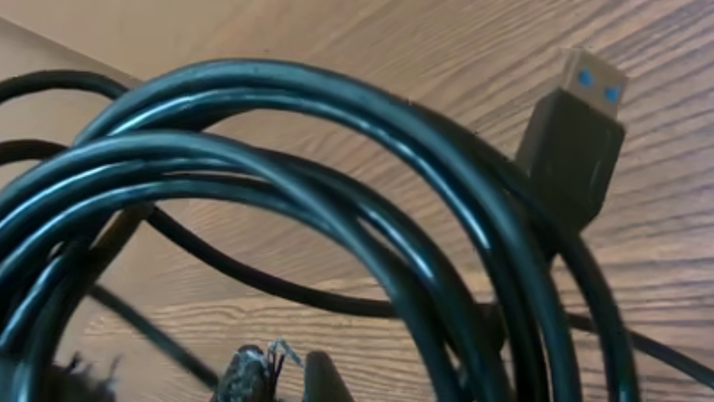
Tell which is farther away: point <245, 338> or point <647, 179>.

Point <245, 338> is farther.

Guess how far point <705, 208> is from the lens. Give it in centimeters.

Roughly 22.2 centimeters from the viewpoint.

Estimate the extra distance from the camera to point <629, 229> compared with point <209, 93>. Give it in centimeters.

Estimated 14.7 centimeters.

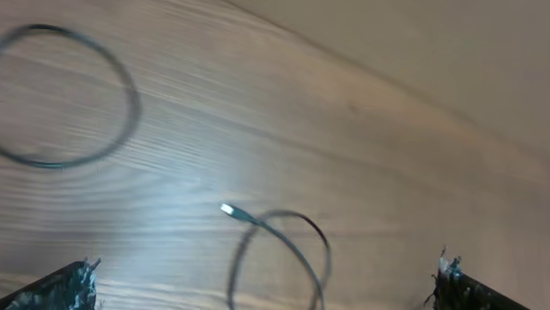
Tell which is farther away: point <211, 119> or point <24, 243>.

Point <211, 119> is farther.

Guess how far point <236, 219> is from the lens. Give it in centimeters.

Roughly 43.9 centimeters from the viewpoint.

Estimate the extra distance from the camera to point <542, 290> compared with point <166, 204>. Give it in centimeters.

Estimated 35.8 centimeters.

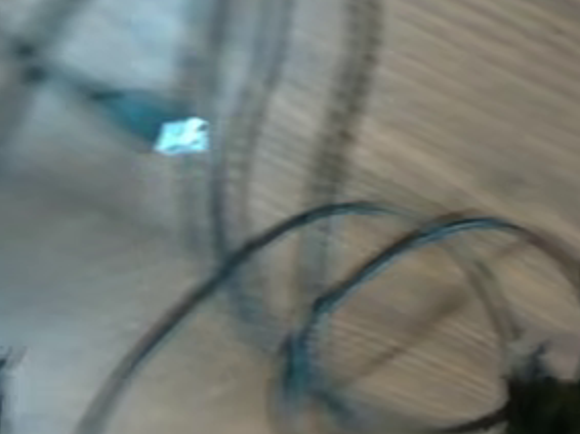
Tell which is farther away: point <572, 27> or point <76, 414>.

Point <572, 27> is farther.

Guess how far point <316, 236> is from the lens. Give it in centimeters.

Roughly 29.7 centimeters from the viewpoint.

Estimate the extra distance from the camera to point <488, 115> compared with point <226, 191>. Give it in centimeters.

Estimated 4.7 centimeters.

